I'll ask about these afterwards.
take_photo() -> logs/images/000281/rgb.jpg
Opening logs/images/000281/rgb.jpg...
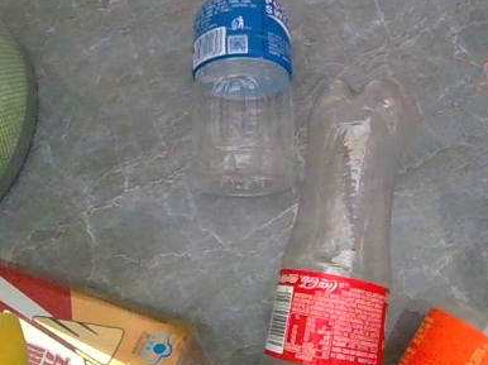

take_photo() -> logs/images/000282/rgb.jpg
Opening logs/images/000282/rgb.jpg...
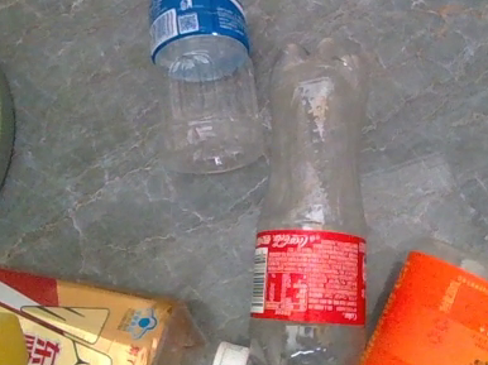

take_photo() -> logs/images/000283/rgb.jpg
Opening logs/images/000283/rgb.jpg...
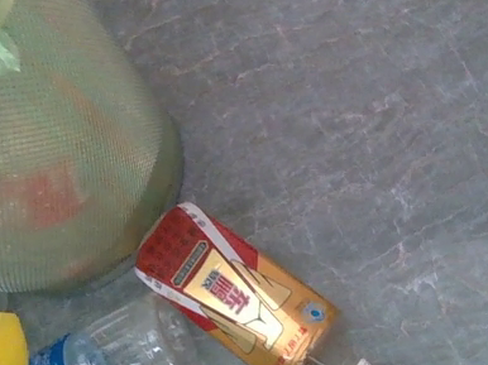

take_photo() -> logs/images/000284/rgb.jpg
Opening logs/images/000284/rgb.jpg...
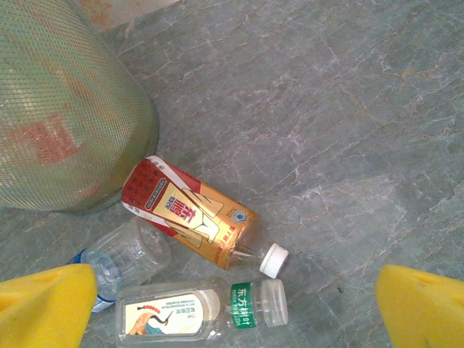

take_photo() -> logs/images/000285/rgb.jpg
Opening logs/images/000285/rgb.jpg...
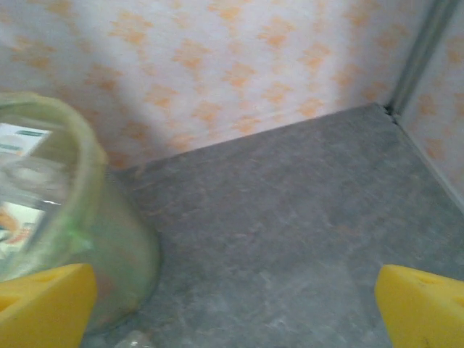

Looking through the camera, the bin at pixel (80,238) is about 26.4cm away.
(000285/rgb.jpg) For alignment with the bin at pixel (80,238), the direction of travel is left.
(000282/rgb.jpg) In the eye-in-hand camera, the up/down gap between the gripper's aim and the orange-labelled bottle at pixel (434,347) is 11.2cm down.
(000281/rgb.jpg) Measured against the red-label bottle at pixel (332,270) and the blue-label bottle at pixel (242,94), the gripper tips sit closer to the red-label bottle.
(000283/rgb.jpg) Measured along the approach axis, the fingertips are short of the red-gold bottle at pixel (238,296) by 18.0cm.
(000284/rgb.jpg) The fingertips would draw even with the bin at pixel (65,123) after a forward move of 16.4cm.
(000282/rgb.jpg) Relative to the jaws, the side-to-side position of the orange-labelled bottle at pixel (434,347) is 7.8cm to the right.
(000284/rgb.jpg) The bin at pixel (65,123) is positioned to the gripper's left.
